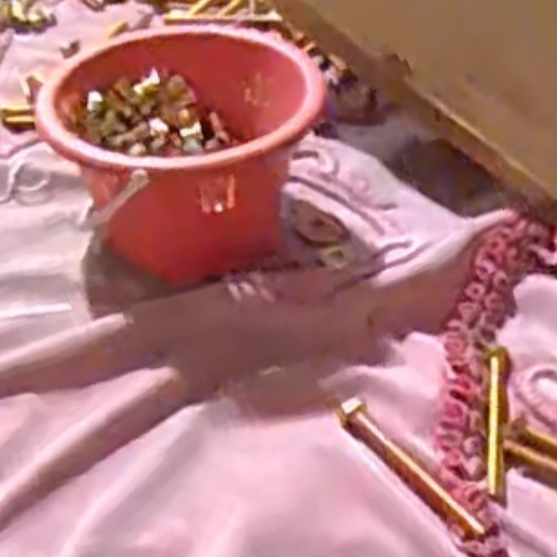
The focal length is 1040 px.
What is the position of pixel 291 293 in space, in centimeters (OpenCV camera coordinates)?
(0.8, 0.9, 65.6)

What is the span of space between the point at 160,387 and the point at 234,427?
0.050m

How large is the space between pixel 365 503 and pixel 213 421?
98 mm

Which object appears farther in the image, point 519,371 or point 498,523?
point 519,371

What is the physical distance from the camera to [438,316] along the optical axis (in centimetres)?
66.0

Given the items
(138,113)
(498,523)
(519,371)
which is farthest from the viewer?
(138,113)

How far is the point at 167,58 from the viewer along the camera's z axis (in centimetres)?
71.3

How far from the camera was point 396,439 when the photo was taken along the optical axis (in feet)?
1.941

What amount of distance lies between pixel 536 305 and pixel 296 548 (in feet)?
0.769

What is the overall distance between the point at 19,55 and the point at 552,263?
1.501 feet

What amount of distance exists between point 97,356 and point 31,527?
110 mm

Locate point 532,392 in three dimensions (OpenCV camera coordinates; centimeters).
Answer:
(15.2, 6.8, 63.3)

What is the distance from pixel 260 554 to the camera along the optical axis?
1.773 feet

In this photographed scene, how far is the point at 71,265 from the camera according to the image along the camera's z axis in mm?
668

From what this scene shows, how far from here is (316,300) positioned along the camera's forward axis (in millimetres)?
651

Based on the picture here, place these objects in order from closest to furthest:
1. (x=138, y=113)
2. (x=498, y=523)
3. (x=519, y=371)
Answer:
(x=498, y=523) → (x=519, y=371) → (x=138, y=113)

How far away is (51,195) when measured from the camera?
2.366ft

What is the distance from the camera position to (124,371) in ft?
2.006

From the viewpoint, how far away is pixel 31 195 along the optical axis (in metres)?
0.720

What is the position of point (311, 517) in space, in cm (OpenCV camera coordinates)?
(1.7, 12.8, 55.9)

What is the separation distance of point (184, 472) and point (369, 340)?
0.153 m

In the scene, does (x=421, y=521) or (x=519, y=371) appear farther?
(x=519, y=371)
